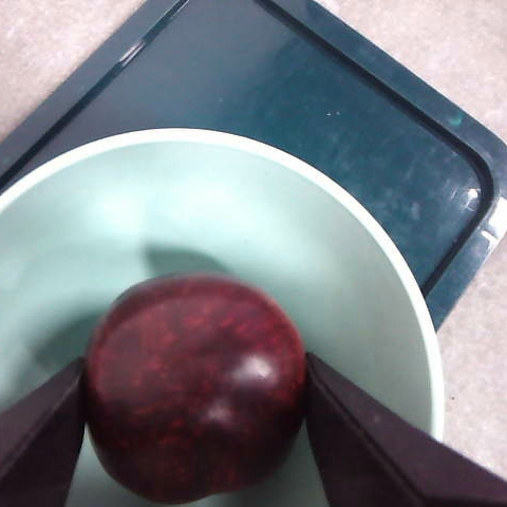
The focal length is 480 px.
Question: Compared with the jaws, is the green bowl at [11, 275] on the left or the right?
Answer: Left

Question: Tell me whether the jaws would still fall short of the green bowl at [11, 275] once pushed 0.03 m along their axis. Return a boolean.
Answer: False

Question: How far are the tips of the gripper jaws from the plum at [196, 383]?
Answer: 0.02 m

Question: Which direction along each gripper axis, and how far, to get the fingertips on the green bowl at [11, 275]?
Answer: Left by 0.05 m / up by 0.02 m / forward by 0.01 m

